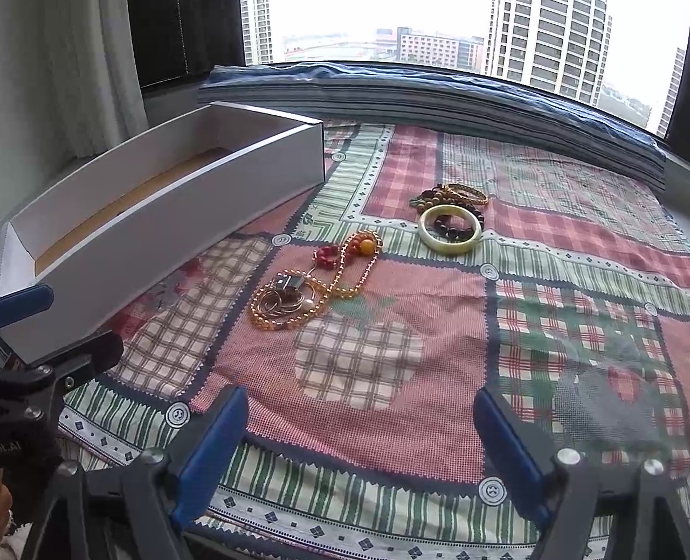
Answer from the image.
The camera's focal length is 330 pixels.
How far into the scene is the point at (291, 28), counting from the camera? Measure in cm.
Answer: 72.0 cm.
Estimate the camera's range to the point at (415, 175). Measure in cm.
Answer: It's 51.2 cm away.
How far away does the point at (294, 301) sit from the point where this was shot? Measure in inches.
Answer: Somewhere near 12.8 in.
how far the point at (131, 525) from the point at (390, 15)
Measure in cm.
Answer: I get 96.0 cm.
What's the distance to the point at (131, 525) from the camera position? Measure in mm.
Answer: Approximately 44 mm.
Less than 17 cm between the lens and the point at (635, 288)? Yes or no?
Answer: no
